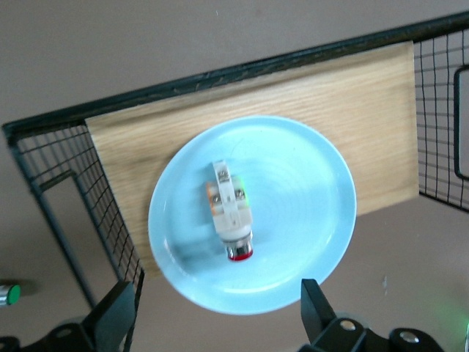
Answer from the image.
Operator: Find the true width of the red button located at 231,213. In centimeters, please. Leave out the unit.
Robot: 3.0
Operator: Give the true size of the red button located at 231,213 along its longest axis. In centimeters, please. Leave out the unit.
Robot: 8.7
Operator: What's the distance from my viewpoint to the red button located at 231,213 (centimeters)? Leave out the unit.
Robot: 22.0
